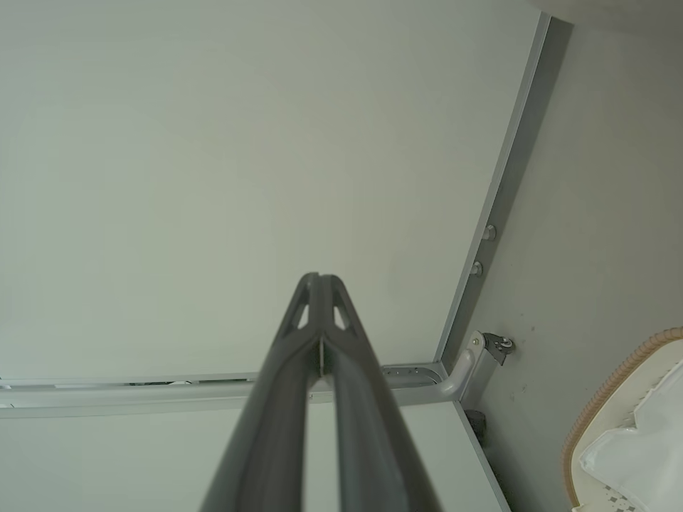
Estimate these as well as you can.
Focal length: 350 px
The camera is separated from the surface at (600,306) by 0.567 meters.
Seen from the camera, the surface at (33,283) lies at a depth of 0.660 meters.
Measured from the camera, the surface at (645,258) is 0.496 meters away.
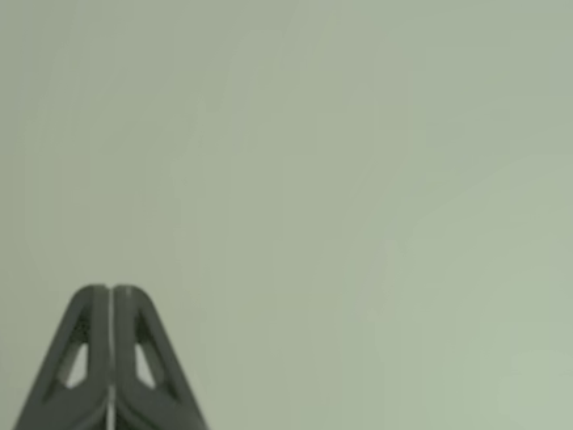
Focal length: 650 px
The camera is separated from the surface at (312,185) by 0.670 meters.
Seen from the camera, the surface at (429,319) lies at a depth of 0.771 meters.
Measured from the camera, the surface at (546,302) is 0.769 meters away.
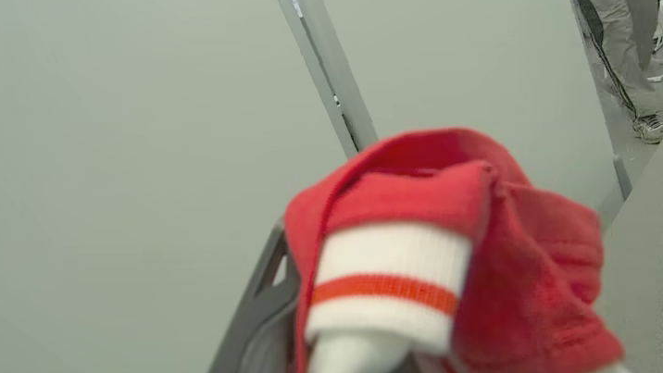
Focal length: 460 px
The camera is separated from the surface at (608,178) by 1.378 meters.
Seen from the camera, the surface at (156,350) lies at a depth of 0.506 meters.
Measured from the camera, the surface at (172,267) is 0.528 meters away.
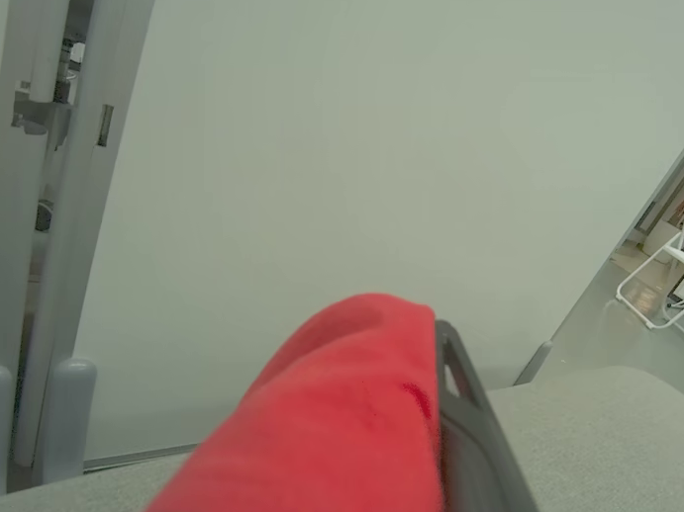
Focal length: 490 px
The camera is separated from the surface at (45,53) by 0.378 meters.
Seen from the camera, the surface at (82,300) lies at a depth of 0.482 meters.
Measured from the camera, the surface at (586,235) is 0.894 meters away.
